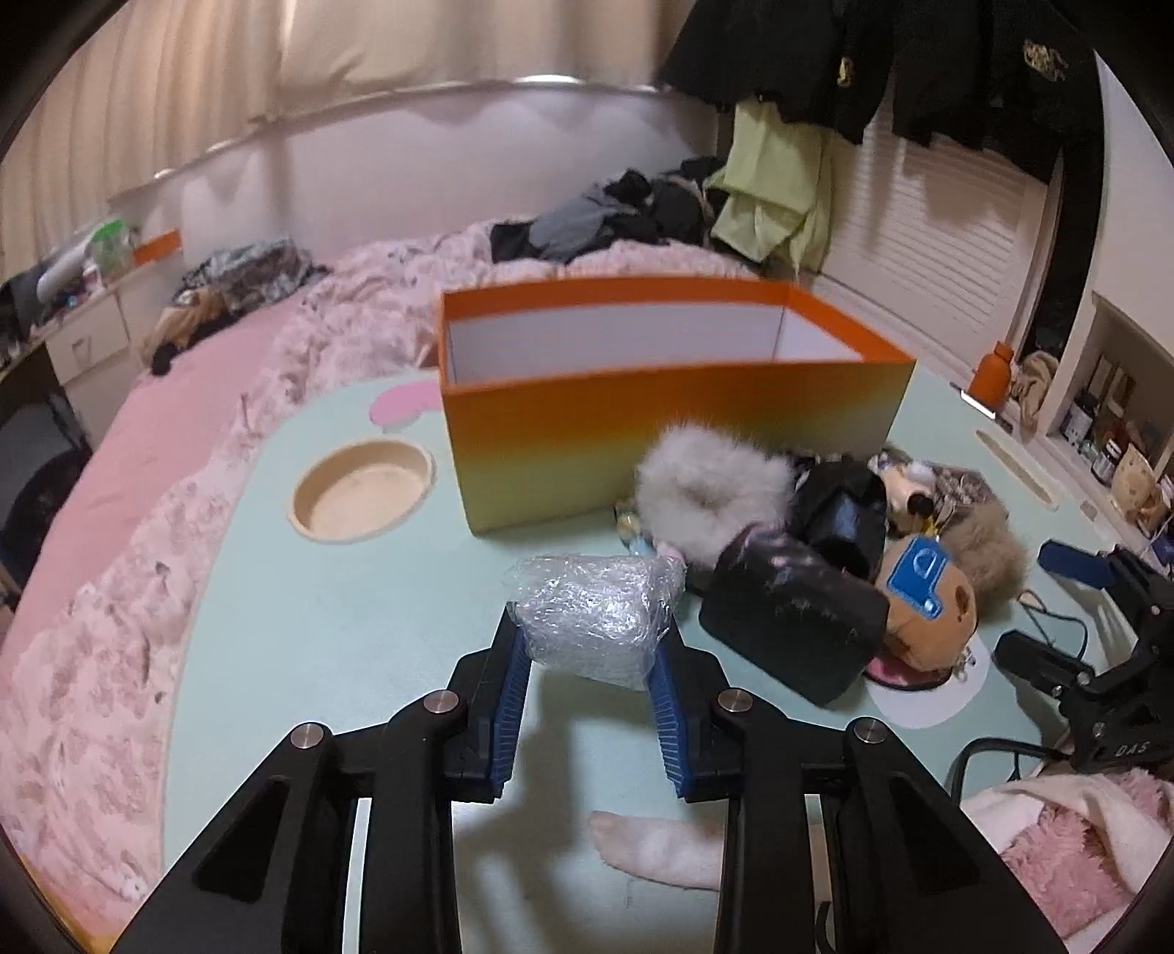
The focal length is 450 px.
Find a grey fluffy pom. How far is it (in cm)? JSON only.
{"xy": [709, 485], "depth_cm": 14.7}
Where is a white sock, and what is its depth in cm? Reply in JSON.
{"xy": [661, 852], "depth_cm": 9.3}
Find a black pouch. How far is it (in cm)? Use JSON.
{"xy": [793, 624], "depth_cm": 11.9}
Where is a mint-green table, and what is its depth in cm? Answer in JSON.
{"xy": [331, 632], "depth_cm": 14.7}
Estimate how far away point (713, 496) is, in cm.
14.7
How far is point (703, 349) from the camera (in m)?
0.29
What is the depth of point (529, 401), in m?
0.15
